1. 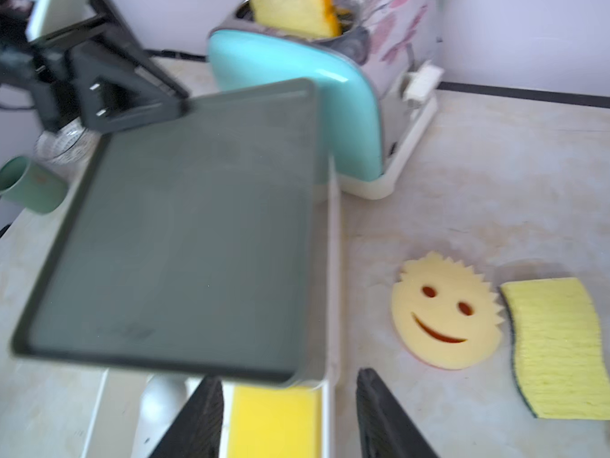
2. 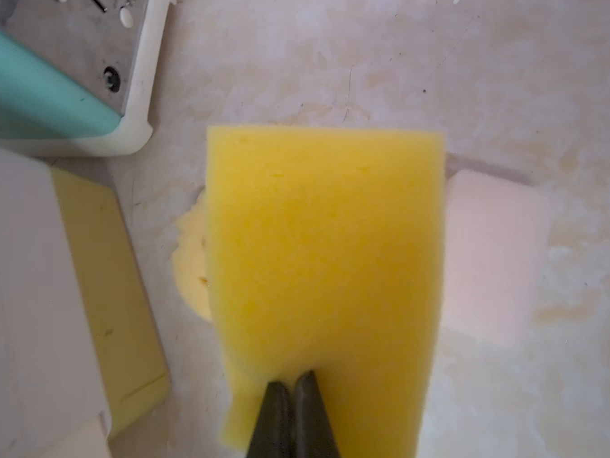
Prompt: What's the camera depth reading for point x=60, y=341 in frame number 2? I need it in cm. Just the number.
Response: 18.7

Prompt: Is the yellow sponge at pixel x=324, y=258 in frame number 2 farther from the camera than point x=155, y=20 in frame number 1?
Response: No

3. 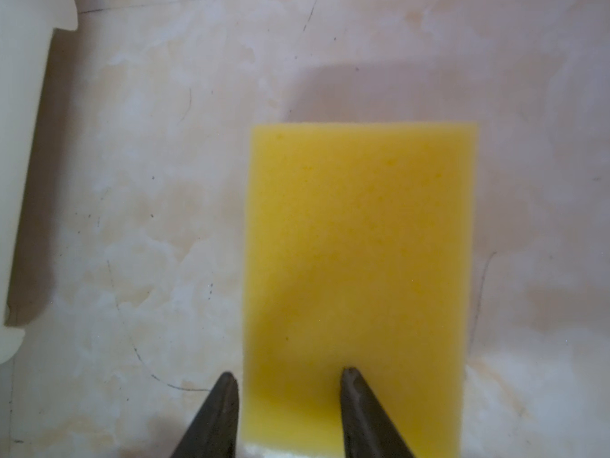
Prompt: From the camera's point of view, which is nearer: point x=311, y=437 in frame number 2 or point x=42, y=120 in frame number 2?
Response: point x=311, y=437 in frame number 2

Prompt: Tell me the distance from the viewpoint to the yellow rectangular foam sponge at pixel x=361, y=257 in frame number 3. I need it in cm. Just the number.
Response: 10.8

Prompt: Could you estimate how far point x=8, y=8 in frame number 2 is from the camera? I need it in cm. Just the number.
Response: 17.4

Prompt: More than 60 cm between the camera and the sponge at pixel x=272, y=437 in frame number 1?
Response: No

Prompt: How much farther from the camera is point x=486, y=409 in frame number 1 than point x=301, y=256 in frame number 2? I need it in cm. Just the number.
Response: 20.5

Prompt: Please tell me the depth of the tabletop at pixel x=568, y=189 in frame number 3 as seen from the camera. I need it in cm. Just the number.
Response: 11.3

